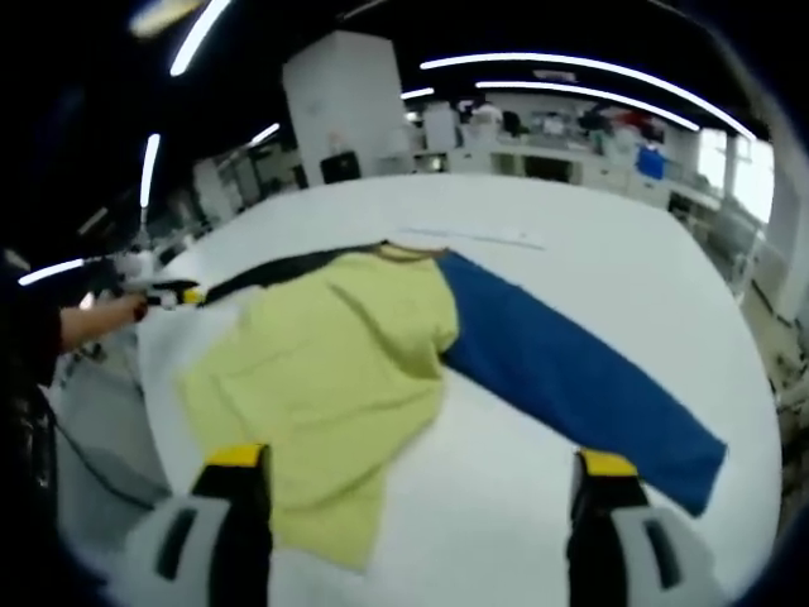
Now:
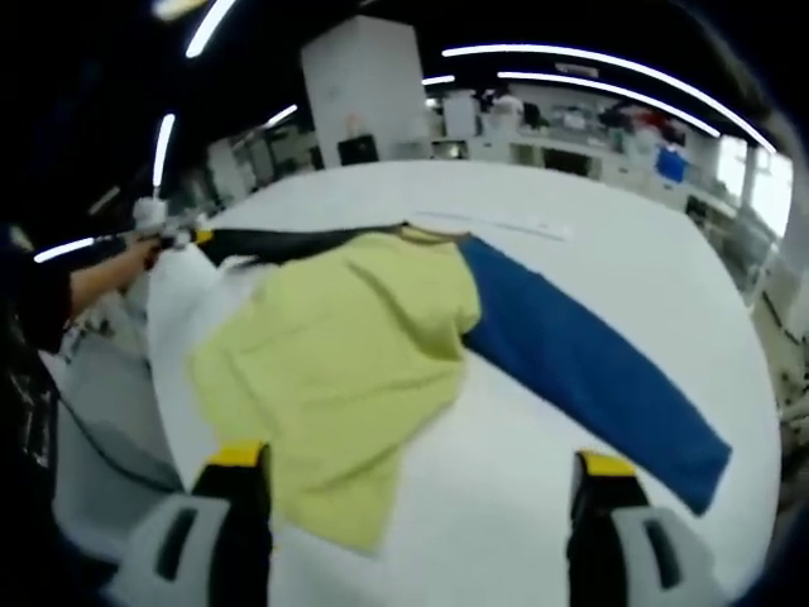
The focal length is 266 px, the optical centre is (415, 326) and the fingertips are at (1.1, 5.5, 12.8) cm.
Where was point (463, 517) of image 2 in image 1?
[450, 532]
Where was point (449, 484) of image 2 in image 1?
[434, 501]
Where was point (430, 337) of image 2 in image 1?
[409, 356]
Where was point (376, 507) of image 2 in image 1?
[364, 525]
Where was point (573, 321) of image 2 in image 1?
[553, 332]
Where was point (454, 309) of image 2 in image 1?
[431, 327]
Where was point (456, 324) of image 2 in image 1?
[434, 342]
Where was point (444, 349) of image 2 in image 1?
[423, 368]
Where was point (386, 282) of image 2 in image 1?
[365, 302]
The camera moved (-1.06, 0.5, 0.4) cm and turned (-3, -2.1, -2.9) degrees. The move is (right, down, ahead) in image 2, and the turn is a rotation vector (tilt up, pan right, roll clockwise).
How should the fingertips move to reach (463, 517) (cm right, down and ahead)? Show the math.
In image 1: (450, 532)
Lens distortion: too large to triangulate
Depth by eye ≈ 13.9 cm
Right of the camera ≈ 3.1 cm
Down from the camera ≈ 12.4 cm
From the fingertips = (right, down, depth) − fingertips = (3.1, 12.4, 13.9) − (1.1, 5.5, 12.8) = (2.0, 6.9, 1.1) cm
Between the fingers? no
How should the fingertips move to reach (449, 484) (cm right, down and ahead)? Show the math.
In image 1: (434, 501)
Lens distortion: too large to triangulate
Depth by eye ≈ 15.8 cm
Right of the camera ≈ 2.3 cm
Down from the camera ≈ 10.8 cm
From the fingertips = (right, down, depth) − fingertips = (2.3, 10.8, 15.8) − (1.1, 5.5, 12.8) = (1.2, 5.3, 3.0) cm
Between the fingers? no
